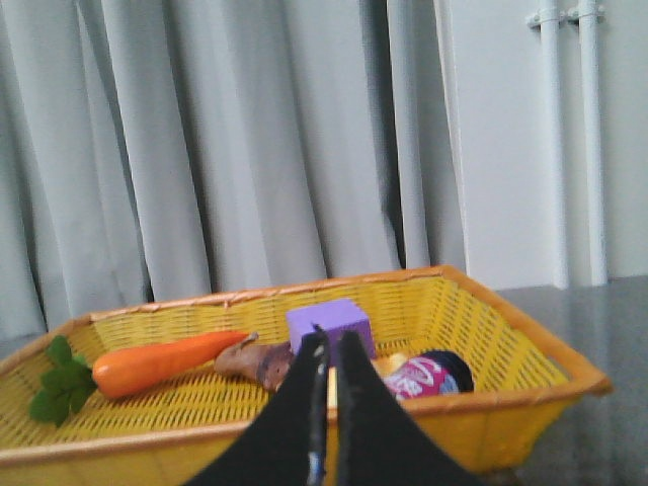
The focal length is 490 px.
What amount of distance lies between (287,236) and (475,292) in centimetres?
30.7

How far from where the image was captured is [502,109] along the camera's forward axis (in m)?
0.639

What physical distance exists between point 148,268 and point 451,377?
18.68 inches

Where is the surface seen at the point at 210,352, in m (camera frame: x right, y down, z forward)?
(-0.110, 0.112, 0.463)

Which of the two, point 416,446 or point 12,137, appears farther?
point 12,137

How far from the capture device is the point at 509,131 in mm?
644

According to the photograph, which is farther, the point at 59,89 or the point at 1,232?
the point at 1,232

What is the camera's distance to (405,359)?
37.8 cm

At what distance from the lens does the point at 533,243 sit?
671mm

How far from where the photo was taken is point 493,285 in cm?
68.5

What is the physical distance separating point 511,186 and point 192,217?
1.396 ft

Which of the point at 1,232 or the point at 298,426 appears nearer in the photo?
the point at 298,426

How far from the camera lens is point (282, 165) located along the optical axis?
2.123 feet

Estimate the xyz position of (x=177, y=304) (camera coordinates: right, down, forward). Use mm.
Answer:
(-158, 76, 523)

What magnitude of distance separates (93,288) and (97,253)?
49 millimetres

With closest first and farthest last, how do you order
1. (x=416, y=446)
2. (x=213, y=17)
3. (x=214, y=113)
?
(x=416, y=446)
(x=213, y=17)
(x=214, y=113)

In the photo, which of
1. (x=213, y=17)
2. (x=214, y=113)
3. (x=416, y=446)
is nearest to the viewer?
(x=416, y=446)

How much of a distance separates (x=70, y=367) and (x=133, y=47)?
1.272ft

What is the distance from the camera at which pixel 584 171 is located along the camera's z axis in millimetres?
642

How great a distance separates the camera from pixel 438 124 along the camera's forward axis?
656 millimetres

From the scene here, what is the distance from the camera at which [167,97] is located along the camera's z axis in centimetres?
63.8

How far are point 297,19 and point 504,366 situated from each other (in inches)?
19.51

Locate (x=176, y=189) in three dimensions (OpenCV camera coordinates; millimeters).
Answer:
(-198, -56, 651)
